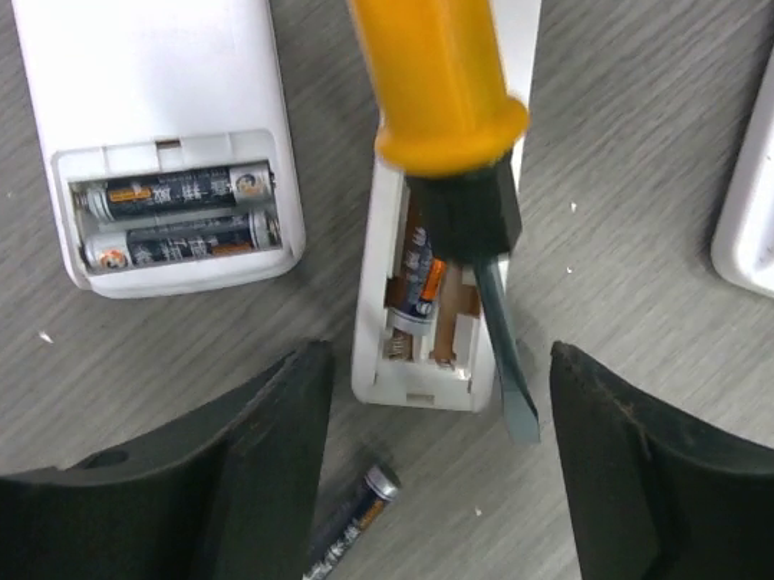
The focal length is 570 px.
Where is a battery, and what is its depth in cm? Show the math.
Pixel: (214, 187)
Opposite edges: (75, 204), (274, 181)
Apparent size = √((274 - 75)² + (204 - 181)²) = 200 px
Physical size ≈ 4.5 cm
Depth = focal length · physical size / apparent size = 570 · 4.5 / 200 = 12.8 cm
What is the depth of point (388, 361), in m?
0.14
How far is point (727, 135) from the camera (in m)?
0.17
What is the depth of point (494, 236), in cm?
7.1
